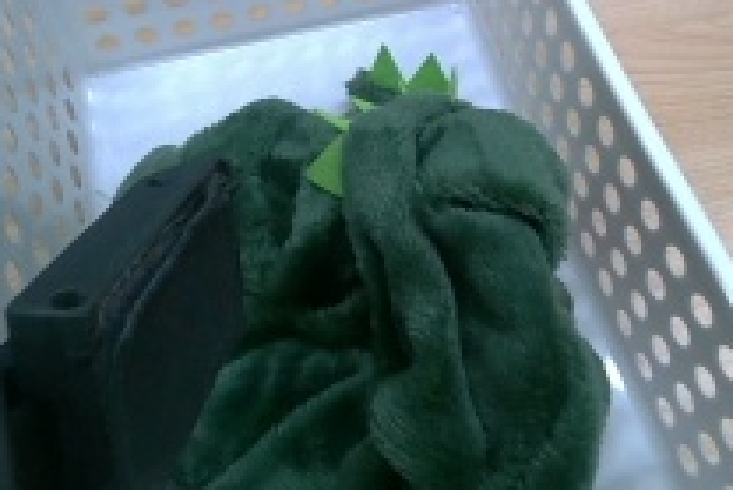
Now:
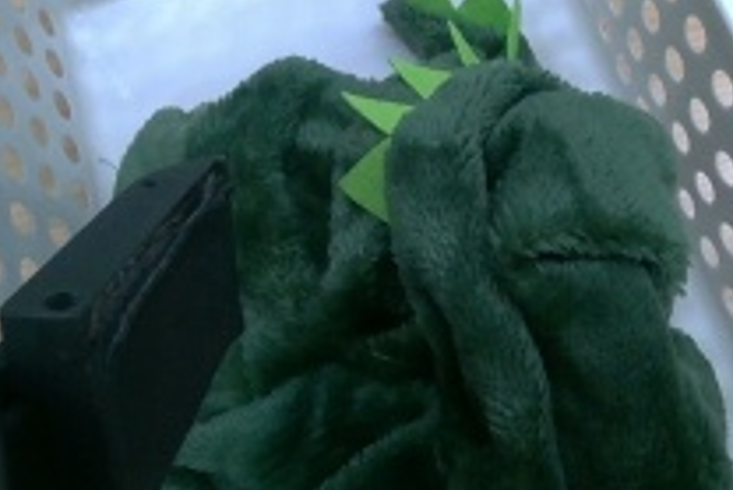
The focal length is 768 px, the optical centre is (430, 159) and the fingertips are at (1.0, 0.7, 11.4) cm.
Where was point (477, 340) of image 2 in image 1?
[402, 264]
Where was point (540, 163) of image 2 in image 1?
[456, 141]
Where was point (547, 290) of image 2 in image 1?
[457, 225]
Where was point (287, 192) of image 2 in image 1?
[261, 191]
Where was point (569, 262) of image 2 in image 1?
[474, 210]
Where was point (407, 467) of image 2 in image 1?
[341, 414]
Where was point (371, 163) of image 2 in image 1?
[331, 153]
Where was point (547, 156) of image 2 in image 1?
[462, 136]
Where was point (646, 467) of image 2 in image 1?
[527, 362]
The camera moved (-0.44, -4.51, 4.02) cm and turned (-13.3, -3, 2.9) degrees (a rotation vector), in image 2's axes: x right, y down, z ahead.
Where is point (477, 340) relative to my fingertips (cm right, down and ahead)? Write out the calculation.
Same point in image 1: (402, 264)
Lens distortion: small
Without the rotation = (402, 264) rotated by (13.3, 3, -2.9) degrees = (443, 85)
Disparity in y = 85 - 340 = -255 px
Pixels from centre = 85 - 159 = -74 px
Depth = (focal length × move down - pixels from centre × move ahead) / disparity = (768 × (-4.51) - (-74) × 4.02) / (-255) = (-3463.68 - (-297.48)) / (-255) = -3166.2 / (-255) = 12.4 cm
Right of the camera = (x - centre x) × depth / focal length = (477 - 430) × 12.4 / 768 = 0.8 cm
Down from the camera = (y - centre y) × depth / focal length = (340 - 159) × 12.4 / 768 = 2.9 cm
From the fingertips = (right, down, depth) - fingertips = (0.8, 2.9, 12.4) - (1.0, 0.7, 11.4) = (-0.2, 2.2, 1.0) cm
Between the fingers? no
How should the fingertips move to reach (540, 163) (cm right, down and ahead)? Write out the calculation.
Same point in image 1: (456, 141)
Lens distortion: small
Without the rotation = (456, 141) rotated by (13.3, 3, -2.9) degrees = (492, -44)
Disparity in y = -44 - 163 = -207 px
Pixels from centre = -44 - 159 = -203 px
Depth = (focal length × move down - pixels from centre × move ahead) / disparity = (768 × (-4.51) - (-203) × 4.02) / (-207) = (-3463.68 - (-816.06)) / (-207) = -2647.62 / (-207) = 12.8 cm
Right of the camera = (x - centre x) × depth / focal length = (540 - 430) × 12.8 / 768 = 1.8 cm
Down from the camera = (y - centre y) × depth / focal length = (163 - 159) × 12.8 / 768 = 0.1 cm
From the fingertips = (right, down, depth) - fingertips = (1.8, 0.1, 12.8) - (1.0, 0.7, 11.4) = (0.8, -0.6, 1.4) cm
Between the fingers? no
